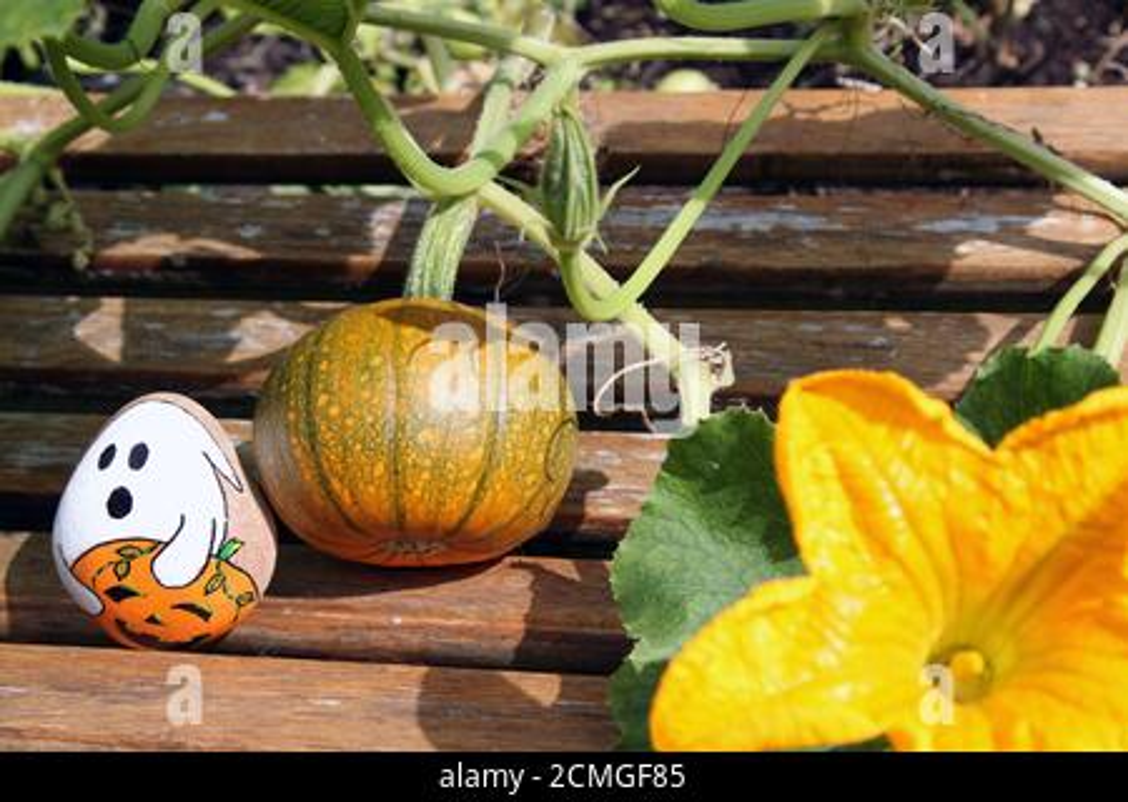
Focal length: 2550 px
> So how far away from us is the point at (261, 655) in this picture? No need to be exact. Reply in plain English.
The point at (261, 655) sits 30 inches from the camera.
> Give the depth of the pumpkin stem at (464, 209) relative to the camera. No need to be exact. Reply in plain English.
In this image, the depth of the pumpkin stem at (464, 209) is roughly 31 inches.
> Report the depth value at the point at (289, 489). No need to be exact. Reply in plain English.
The distance between the camera and the point at (289, 489) comes out to 30 inches.
> Which one is closer to the lens, the flower petal at (793, 672) or the painted rock at (164, 530), in this image? Reply in plain English.
Of the painted rock at (164, 530) and the flower petal at (793, 672), the one nearer the lens is the flower petal.
> Estimate the distance from the camera to the small pumpkin at (414, 434). No need to be exact. Reply in plain English.
Measured from the camera, the small pumpkin at (414, 434) is 30 inches away.
> The point at (169, 580) is how far from the camera? No need to be exact. Reply in plain English.
The point at (169, 580) is at a depth of 29 inches.
